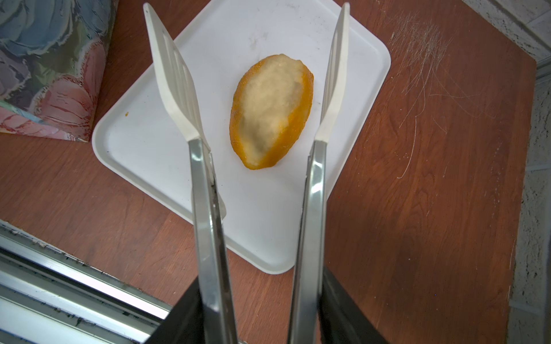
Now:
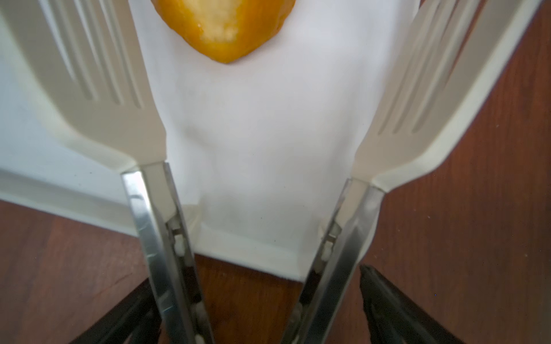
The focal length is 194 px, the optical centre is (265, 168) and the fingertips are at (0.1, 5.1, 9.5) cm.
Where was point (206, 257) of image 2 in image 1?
[228, 252]
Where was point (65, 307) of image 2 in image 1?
[163, 252]
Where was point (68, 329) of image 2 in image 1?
[162, 262]
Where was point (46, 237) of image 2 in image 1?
[164, 220]
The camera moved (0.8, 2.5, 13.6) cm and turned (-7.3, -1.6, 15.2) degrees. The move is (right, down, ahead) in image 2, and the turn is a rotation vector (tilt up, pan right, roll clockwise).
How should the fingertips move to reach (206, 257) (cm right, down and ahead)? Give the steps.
In image 1: (228, 252)
Lens distortion: small, but non-square pixels can throw off triangulation
Depth ≈ 9.9 cm
Right of the camera ≈ -3.0 cm
Down from the camera ≈ 4.2 cm
Offset = (right, down, depth) - fingertips = (-3.0, 4.2, 9.9) - (0.1, 5.1, 9.5) = (-3.1, -0.9, 0.4) cm
If I closed now, would that point be between the fingertips? maybe
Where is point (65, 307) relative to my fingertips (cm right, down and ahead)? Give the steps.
In image 1: (163, 252)
Lens distortion: small
Without the rotation = (163, 252) rotated by (7.3, 1.6, -15.2) degrees = (195, 245)
Parallax in x = 195 - 65 = 130 px
Pixels from centre = 195 - 265 = -70 px
Depth = (focal length * move right - pixels from centre * move ahead) / parallax = (194 * 0.8 - (-70) * 13.6) / 130 = (155.2 - (-952)) / 130 = 1107.2 / 130 = 8.5 cm
Right of the camera ≈ -8.8 cm
Down from the camera ≈ 5.7 cm
Offset = (right, down, depth) - fingertips = (-8.8, 5.7, 8.5) - (0.1, 5.1, 9.5) = (-8.9, 0.6, -1.0) cm
If I closed now, would that point be between the fingertips? no
